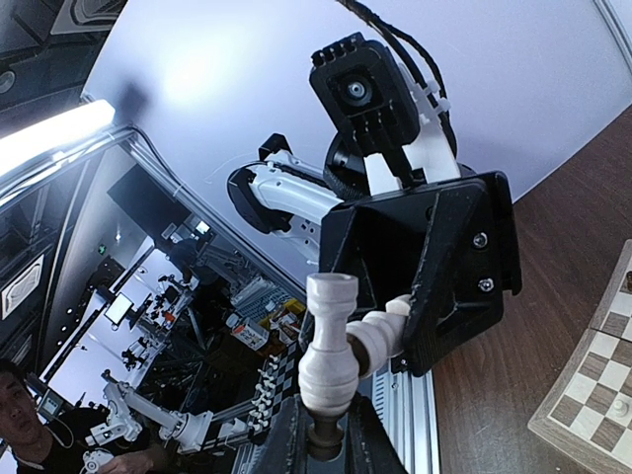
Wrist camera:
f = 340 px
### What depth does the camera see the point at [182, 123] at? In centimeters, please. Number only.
68.7

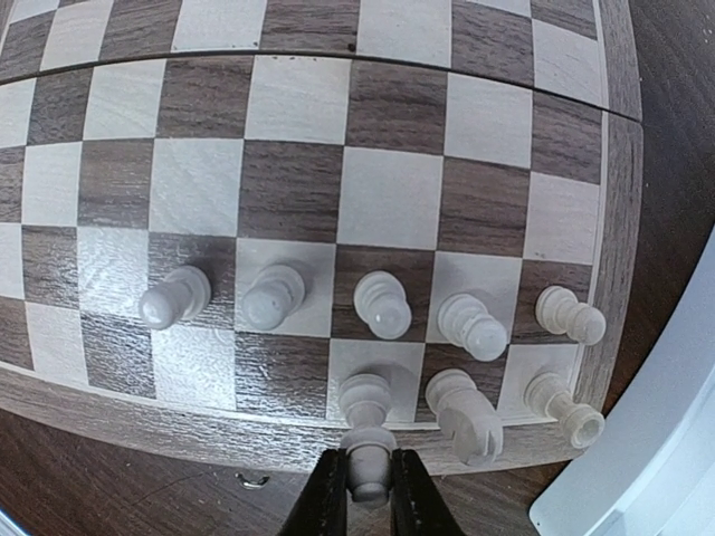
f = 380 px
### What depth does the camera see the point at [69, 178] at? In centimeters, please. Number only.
10.3

